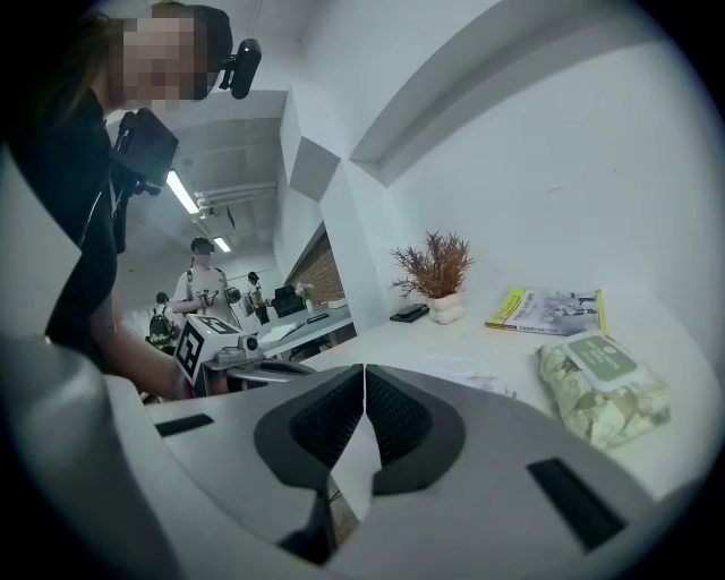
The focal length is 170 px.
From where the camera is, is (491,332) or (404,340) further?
(404,340)

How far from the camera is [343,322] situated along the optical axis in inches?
42.69

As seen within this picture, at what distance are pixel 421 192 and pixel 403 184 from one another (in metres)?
0.104

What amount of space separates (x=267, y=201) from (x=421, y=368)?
407.4 centimetres

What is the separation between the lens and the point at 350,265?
2.861 feet

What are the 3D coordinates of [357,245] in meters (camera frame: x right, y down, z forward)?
(-0.034, -0.183, 0.747)

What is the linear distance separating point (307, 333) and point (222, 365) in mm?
885

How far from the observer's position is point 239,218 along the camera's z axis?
3.344 meters

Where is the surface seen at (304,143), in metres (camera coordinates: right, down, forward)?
(-0.272, -0.641, 0.610)

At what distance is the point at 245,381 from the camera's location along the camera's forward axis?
0.464ft

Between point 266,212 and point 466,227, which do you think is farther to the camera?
point 266,212

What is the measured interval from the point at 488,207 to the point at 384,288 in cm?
46.4

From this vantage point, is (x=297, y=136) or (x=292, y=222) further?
(x=292, y=222)

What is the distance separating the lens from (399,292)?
0.713 metres

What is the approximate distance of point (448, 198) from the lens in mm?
523

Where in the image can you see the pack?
(600, 389)

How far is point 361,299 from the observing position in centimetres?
86.6

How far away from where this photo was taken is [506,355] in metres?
0.246
